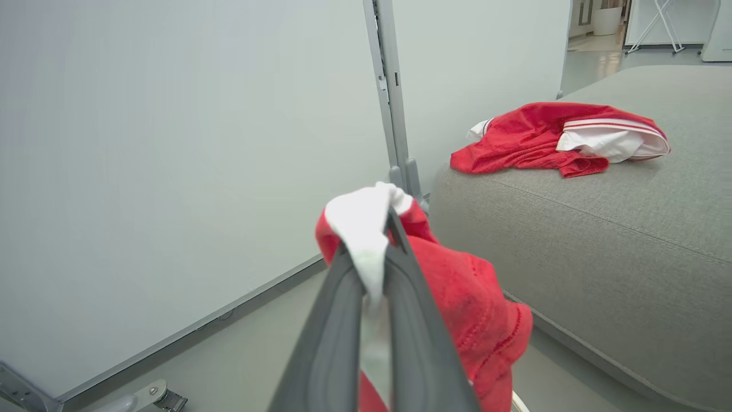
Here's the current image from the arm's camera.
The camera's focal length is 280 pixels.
**Find the distance between the spot at column 654, row 335 and the spot at column 612, row 158. In cm, please.**
25 centimeters.

**Work out which of the spot at column 612, row 158 and the spot at column 525, row 82 is closer to the camera.**
The spot at column 612, row 158.

**Tell me how far it is between the spot at column 529, row 371 and the spot at column 151, row 393. In cm, please.**
74 centimeters.

**Camera-to-spot at column 568, row 170 range, in cm?**
44 centimeters.

**Depth estimate for the spot at column 529, row 371, please. In cm, please.**
51 centimeters.

